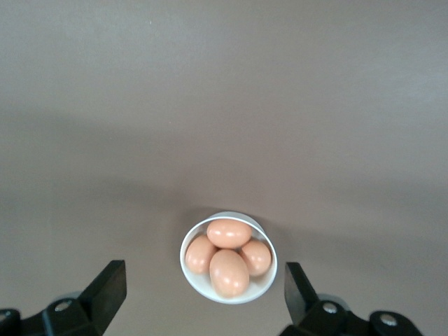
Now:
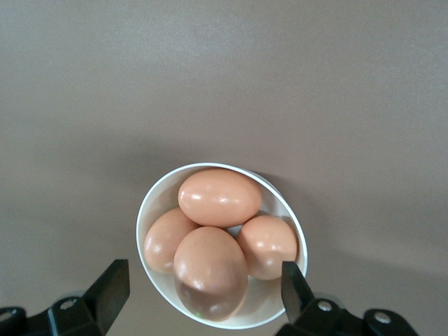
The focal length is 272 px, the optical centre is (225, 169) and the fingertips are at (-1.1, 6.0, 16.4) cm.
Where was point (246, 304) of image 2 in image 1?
[245, 289]
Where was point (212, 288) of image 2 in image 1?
[234, 282]
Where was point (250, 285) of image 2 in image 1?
[249, 279]
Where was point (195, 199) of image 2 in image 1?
[217, 234]
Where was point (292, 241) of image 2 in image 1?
[269, 255]
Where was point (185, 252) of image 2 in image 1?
[218, 264]
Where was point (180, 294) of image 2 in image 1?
[215, 286]
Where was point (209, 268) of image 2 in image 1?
[231, 272]
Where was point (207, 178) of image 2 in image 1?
[222, 222]
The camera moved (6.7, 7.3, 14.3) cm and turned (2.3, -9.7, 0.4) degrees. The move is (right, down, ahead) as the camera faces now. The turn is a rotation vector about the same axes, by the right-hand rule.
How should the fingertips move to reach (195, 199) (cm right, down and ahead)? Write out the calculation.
Match in image 1: (217, 234)
Lens distortion: small
Corrected for the turn = (217, 234) rotated by (-2.3, 9.7, -0.4) degrees = (264, 246)
Disparity in x = 264 - 195 = 69 px
Pixels from centre = 264 - 225 = 39 px
Depth = (focal length * move right - pixels from centre * move ahead) / disparity = (272 * 6.7 - 39 * 14.3) / 69 = (1822.4 - 557.7) / 69 = 1264.7 / 69 = 18.3 cm
Right of the camera = (x - centre x) * depth / focal length = (195 - 225) * 18.3 / 272 = -2.0 cm
Down from the camera = (y - centre y) * depth / focal length = (199 - 169) * 18.3 / 272 = 2.0 cm
Offset = (right, down, depth) - fingertips = (-2.0, 2.0, 18.3) - (-1.1, 6.0, 16.4) = (-0.9, -4.0, 1.9) cm
If I closed now, would that point be between the fingertips? no
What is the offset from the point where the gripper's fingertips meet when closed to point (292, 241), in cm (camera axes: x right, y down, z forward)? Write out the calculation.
Match in image 1: (269, 255)
Lens distortion: small
Corrected for the turn = (269, 255) rotated by (-2.3, 9.7, -0.4) degrees = (320, 271)
Disparity in y = 271 - 241 = 30 px
Pixels from centre = 271 - 169 = 102 px
Depth = (focal length * move down - pixels from centre * move ahead) / disparity = (272 * 7.3 - 102 * 14.3) / 30 = (1985.6 - 1458.6) / 30 = 527 / 30 = 17.6 cm
Right of the camera = (x - centre x) * depth / focal length = (292 - 225) * 17.6 / 272 = 4.3 cm
Down from the camera = (y - centre y) * depth / focal length = (241 - 169) * 17.6 / 272 = 4.7 cm
Offset = (right, down, depth) - fingertips = (4.3, 4.7, 17.6) - (-1.1, 6.0, 16.4) = (5.4, -1.3, 1.2) cm
If I closed now, would that point be between the fingertips? no
